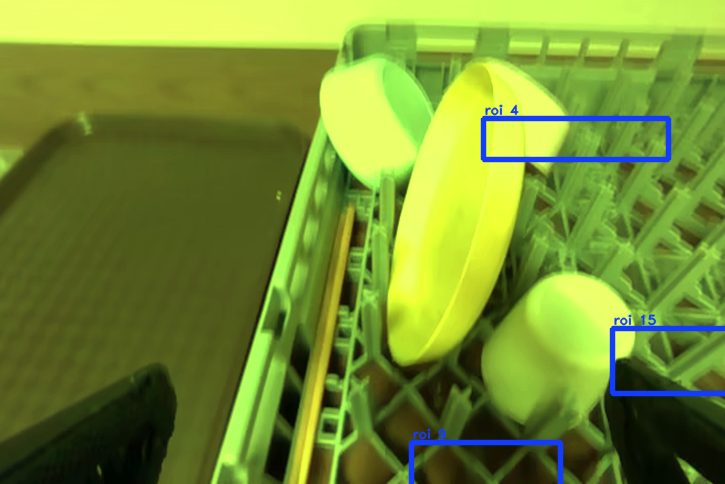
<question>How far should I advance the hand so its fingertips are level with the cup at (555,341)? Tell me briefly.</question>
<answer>Approx. 11.3 centimeters.</answer>
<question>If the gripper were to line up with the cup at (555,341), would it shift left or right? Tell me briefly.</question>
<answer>I'm going with right.</answer>
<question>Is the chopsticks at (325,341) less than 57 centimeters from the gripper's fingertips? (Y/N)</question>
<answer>Y</answer>
